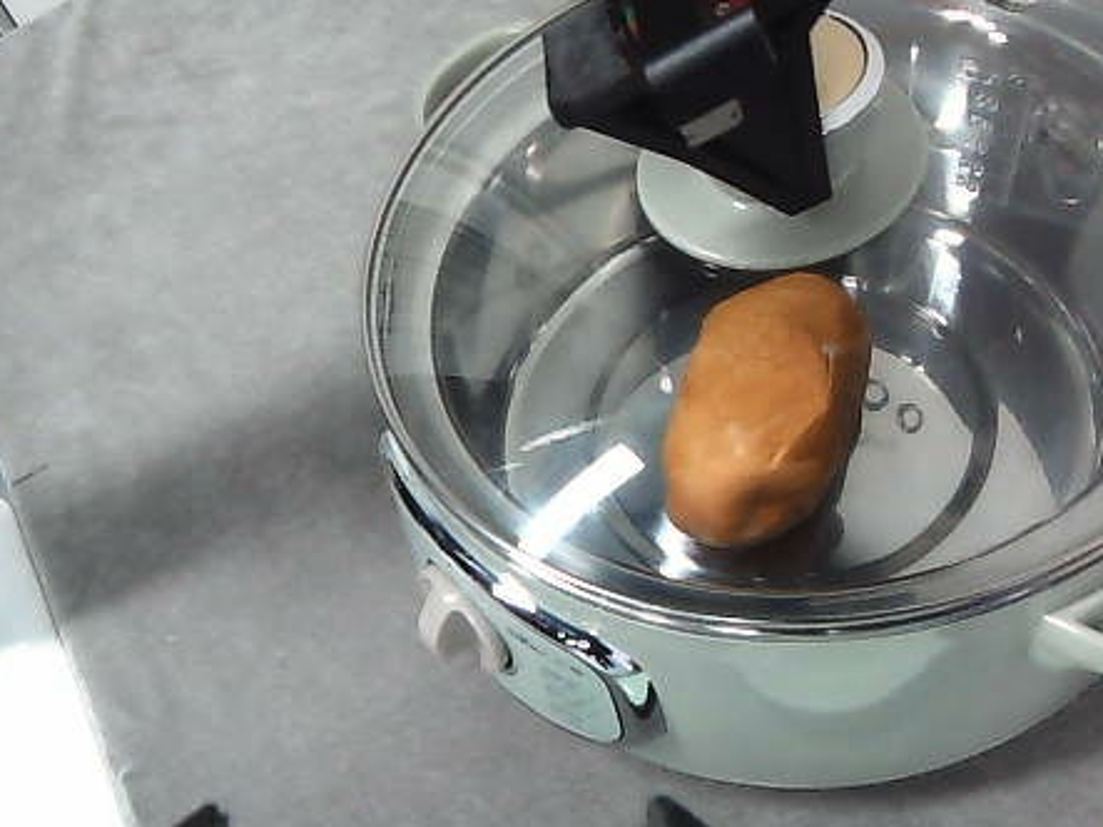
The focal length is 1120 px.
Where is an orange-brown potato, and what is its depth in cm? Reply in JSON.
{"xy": [763, 429], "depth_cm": 32.9}
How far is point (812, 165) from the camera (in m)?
0.26
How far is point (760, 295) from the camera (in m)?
0.35
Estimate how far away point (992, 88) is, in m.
0.35
